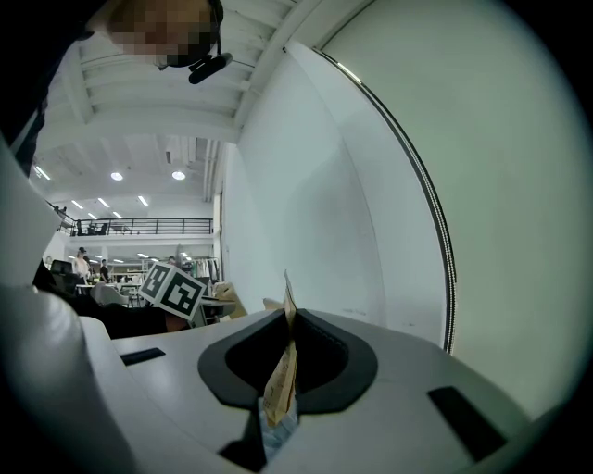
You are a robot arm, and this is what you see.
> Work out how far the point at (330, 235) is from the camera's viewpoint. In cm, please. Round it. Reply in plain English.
It's about 37 cm away.
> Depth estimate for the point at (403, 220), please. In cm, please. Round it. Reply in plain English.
It's about 21 cm away.
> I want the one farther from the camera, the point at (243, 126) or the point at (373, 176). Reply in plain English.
The point at (243, 126), it's more distant.
